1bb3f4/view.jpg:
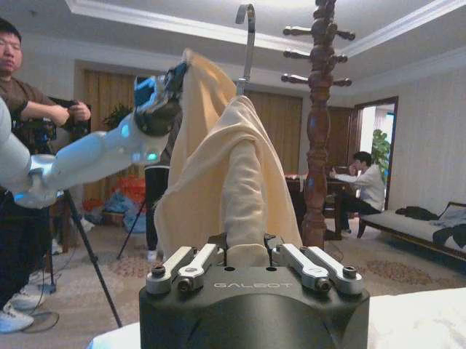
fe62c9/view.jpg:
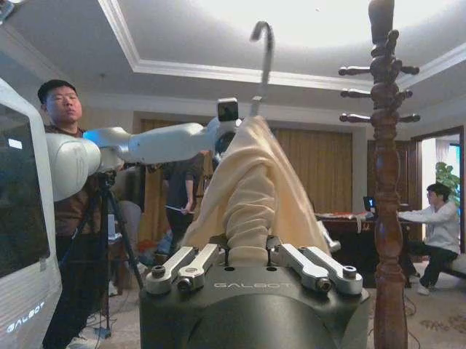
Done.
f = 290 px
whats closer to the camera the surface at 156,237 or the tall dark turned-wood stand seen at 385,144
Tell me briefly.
The tall dark turned-wood stand seen at 385,144 sits closer.
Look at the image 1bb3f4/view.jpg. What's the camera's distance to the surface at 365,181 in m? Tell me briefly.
Looks like 3.72 metres.
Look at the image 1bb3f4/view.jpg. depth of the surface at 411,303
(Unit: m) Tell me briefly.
That's 0.90 metres.
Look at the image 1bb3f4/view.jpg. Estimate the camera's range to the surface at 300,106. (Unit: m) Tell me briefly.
About 5.63 metres from the camera.
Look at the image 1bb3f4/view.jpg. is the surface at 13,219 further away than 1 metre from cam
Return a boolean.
True
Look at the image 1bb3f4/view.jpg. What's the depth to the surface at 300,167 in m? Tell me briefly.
5.75 metres.
